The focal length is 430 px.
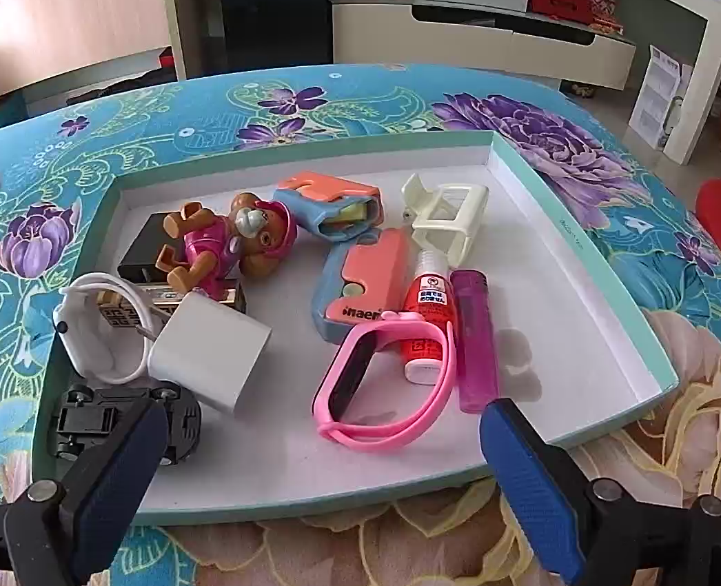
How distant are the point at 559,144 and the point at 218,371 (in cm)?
35.6

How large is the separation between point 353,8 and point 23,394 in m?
1.33

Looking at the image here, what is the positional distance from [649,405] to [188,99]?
0.46 meters

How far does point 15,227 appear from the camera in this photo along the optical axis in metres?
0.26

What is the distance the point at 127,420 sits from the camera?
8.6 centimetres

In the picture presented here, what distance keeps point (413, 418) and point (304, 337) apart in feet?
0.25

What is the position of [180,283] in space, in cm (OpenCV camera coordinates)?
(-7.9, -0.4, 17.4)

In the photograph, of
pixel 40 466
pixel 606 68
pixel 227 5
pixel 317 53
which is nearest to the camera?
pixel 40 466

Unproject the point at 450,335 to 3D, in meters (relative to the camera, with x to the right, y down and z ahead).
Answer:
(0.036, 0.017, 0.168)

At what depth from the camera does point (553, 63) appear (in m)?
1.34

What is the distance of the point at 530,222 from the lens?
0.897 feet

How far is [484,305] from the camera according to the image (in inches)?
8.29

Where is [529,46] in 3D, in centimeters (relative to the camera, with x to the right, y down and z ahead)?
(64.1, -89.4, 127.6)

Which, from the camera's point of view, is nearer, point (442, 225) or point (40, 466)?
point (40, 466)

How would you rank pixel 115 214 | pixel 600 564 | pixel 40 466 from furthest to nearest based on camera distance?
pixel 115 214 → pixel 40 466 → pixel 600 564

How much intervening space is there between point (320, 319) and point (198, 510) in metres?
0.10

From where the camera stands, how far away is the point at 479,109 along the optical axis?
1.250ft

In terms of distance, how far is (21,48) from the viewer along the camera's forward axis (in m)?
0.97

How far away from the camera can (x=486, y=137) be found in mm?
303

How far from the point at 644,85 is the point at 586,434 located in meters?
1.80

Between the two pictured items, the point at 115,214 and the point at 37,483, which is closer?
the point at 37,483

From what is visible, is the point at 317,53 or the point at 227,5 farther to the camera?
the point at 317,53

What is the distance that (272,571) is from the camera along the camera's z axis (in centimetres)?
13.6
